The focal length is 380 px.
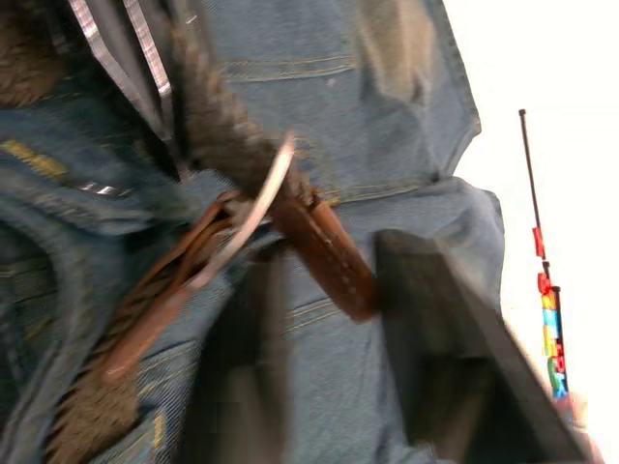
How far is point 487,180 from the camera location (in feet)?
1.37

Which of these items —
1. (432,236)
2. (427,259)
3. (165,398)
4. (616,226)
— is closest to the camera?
(427,259)

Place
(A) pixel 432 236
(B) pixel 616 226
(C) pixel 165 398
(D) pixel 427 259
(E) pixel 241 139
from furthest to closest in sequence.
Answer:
(B) pixel 616 226 > (A) pixel 432 236 > (C) pixel 165 398 > (E) pixel 241 139 > (D) pixel 427 259

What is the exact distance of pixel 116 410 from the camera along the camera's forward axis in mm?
117

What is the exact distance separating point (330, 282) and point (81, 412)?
0.266 feet

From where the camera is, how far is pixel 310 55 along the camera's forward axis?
226 millimetres

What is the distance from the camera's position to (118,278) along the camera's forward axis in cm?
12.0

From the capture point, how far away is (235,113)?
104 mm

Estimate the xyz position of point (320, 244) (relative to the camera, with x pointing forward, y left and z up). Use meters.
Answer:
(0.096, -0.003, -0.004)

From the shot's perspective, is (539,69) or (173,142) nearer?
(173,142)

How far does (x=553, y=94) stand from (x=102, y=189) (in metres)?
0.61

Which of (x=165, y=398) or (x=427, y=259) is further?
(x=165, y=398)

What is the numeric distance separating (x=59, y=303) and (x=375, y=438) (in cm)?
18.5

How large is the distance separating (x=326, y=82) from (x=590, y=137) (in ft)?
1.50

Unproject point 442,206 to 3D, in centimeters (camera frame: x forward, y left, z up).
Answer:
(28.3, -10.1, 1.6)

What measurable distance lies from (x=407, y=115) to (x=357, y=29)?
6.8 cm

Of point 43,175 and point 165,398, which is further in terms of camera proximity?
point 165,398

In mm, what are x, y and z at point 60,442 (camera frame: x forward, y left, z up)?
(104, 68, -59)

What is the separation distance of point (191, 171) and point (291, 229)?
0.156 ft

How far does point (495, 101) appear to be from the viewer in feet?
1.58

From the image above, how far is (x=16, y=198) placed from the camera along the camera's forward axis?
0.338 feet

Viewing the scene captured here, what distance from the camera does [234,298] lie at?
0.247ft

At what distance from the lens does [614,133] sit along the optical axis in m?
0.49
